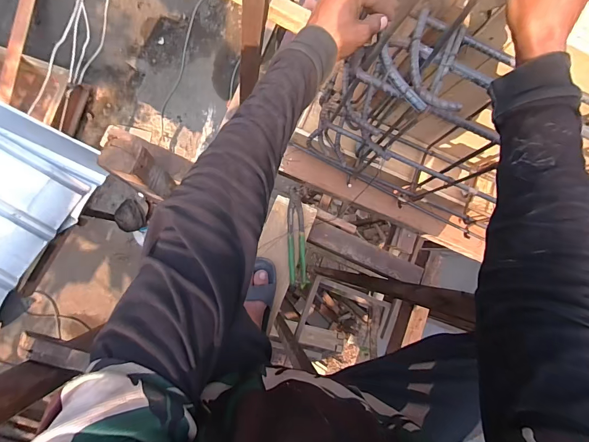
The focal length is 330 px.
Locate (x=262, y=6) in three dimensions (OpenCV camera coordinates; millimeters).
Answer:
(-92, -611, 944)

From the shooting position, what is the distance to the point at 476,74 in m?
0.453

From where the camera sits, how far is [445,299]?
581 millimetres

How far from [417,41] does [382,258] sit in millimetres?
479

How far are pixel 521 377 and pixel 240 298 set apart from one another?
0.246 metres

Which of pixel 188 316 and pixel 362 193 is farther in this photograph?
pixel 362 193

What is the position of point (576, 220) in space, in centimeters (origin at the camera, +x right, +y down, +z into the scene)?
(25.2, -0.1, 29.5)

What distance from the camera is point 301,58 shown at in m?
0.350

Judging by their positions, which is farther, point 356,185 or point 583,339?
point 356,185

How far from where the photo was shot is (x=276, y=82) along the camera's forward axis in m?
0.342

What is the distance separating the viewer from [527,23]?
305mm

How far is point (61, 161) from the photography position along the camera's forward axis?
1657 mm

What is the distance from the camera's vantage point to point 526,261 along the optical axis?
1.036 ft

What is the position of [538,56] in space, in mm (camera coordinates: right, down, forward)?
(224, -151, 302)

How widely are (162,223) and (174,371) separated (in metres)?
0.124

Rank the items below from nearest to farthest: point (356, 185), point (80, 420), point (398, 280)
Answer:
point (80, 420) → point (398, 280) → point (356, 185)

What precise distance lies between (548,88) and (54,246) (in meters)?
2.107

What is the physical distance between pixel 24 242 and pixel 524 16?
74.38 inches

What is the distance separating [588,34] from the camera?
1.505ft

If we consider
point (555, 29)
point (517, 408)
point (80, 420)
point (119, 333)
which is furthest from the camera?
point (555, 29)

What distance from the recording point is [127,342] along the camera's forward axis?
0.745ft

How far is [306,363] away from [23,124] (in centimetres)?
190.2

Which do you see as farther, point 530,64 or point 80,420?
point 530,64
